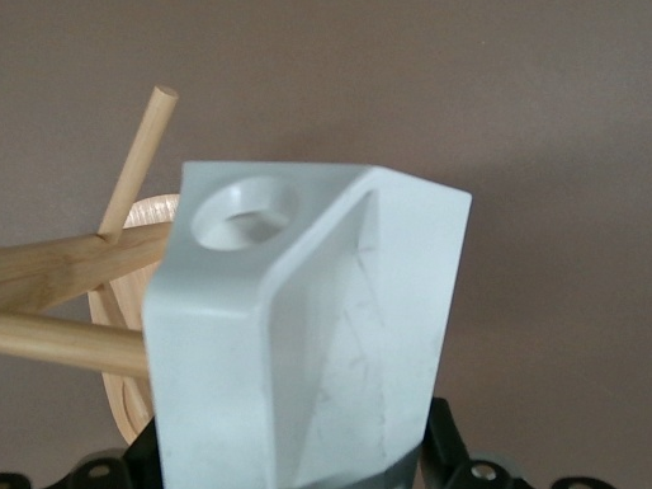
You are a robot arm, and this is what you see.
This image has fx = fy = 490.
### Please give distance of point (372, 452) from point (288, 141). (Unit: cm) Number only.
26.6

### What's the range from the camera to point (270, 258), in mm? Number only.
100

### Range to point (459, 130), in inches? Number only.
14.7

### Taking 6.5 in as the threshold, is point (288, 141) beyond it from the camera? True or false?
True.

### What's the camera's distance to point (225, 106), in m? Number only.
0.362

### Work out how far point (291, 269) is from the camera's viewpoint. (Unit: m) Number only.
0.101

